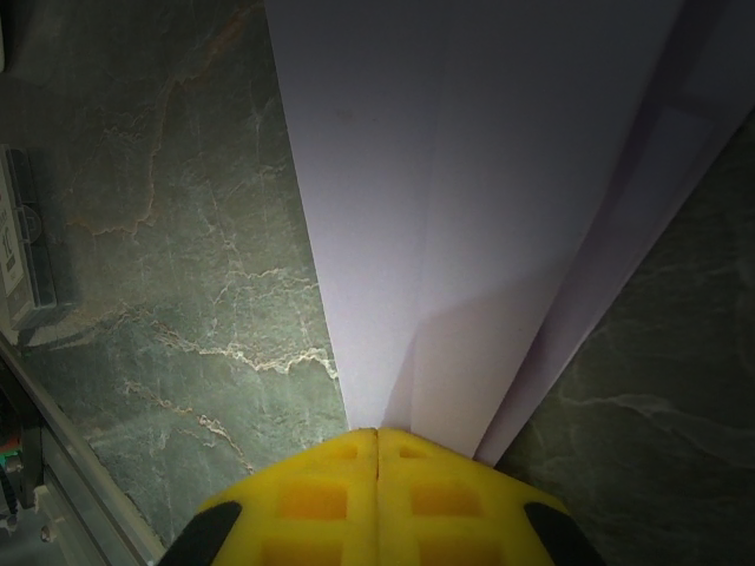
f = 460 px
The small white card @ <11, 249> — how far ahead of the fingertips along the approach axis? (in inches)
approx. 6.2 inches
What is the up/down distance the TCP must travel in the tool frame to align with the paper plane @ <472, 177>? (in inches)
2.1 inches up
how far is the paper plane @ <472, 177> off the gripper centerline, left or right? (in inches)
0.6 inches right
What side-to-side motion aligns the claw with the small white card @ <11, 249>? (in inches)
7.8 inches left
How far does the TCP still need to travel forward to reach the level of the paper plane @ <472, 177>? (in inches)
approx. 0.3 inches
